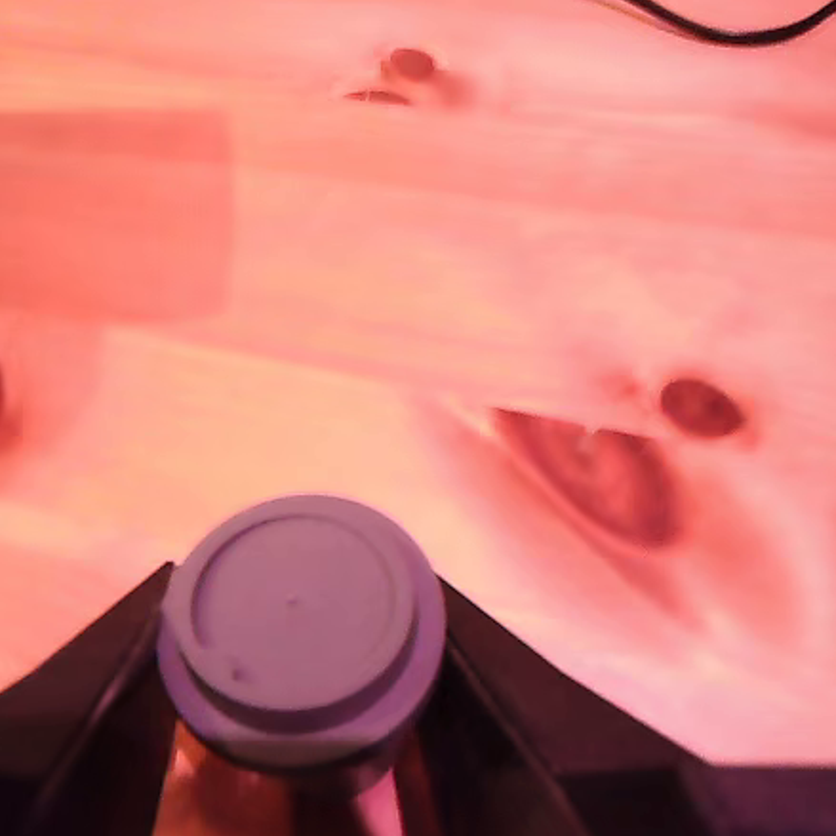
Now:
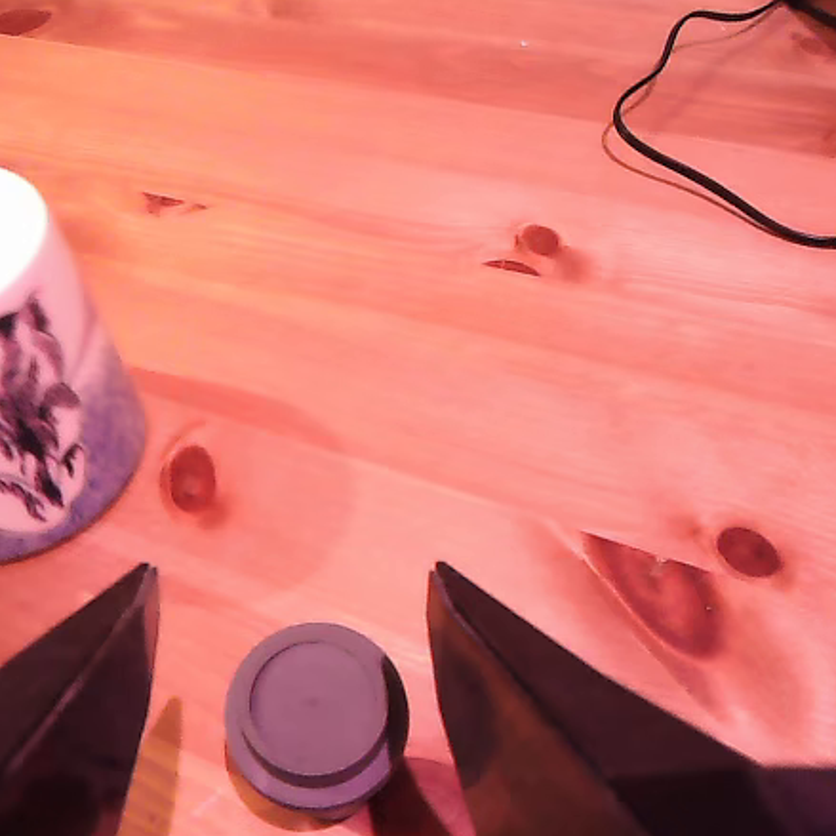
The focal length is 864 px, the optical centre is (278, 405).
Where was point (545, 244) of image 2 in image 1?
[418, 69]
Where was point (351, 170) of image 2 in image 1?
[174, 3]
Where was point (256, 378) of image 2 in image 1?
[57, 257]
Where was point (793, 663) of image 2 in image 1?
[773, 543]
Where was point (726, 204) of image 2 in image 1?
[628, 8]
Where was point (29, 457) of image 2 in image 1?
moved
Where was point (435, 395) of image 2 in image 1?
[291, 257]
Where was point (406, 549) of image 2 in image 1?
[262, 454]
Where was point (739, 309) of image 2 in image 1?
[656, 122]
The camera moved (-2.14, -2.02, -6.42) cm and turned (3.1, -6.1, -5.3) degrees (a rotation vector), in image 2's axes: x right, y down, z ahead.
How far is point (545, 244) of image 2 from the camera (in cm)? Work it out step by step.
In image 1: (418, 69)
Lens distortion: small
Corrected for the turn = (418, 69) rotated by (-3.1, 6.1, 5.3) degrees = (539, 133)
Disparity in y = 133 - 244 = -111 px
Pixels from centre = 133 - 405 = -272 px
Depth = (focal length · move down - pixels from centre · move ahead) / disparity = (864 · (-2.02) - (-272) · (-6.42)) / (-111) = (-1745.28 - 1746.24) / (-111) = -3491.52 / (-111) = 31.5 cm
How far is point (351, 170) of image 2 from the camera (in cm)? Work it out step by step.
In image 1: (174, 3)
Lens distortion: small
Corrected for the turn = (174, 3) rotated by (-3.1, 6.1, 5.3) degrees = (302, 57)
Disparity in y = 57 - 170 = -113 px
Pixels from centre = 57 - 405 = -348 px
Depth = (focal length · move down - pixels from centre · move ahead) / disparity = (864 · (-2.02) - (-348) · (-6.42)) / (-113) = (-1745.28 - 2234.16) / (-113) = -3979.44 / (-113) = 35.2 cm
